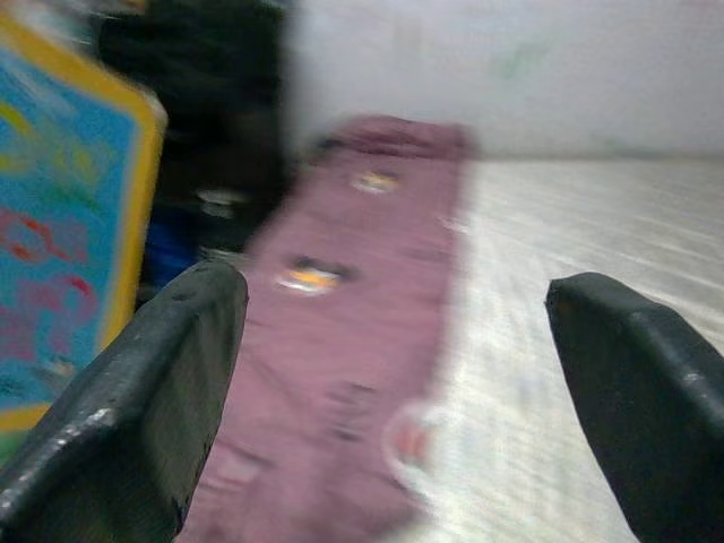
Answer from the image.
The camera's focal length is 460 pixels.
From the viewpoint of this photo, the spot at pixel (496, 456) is 53 centimeters away.
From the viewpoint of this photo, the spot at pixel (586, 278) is 10 centimeters away.
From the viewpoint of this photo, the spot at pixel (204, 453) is 8 centimeters away.
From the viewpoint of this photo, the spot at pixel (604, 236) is 97 centimeters away.
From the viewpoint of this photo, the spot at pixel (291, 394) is 61 centimeters away.
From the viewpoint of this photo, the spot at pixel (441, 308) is 77 centimeters away.
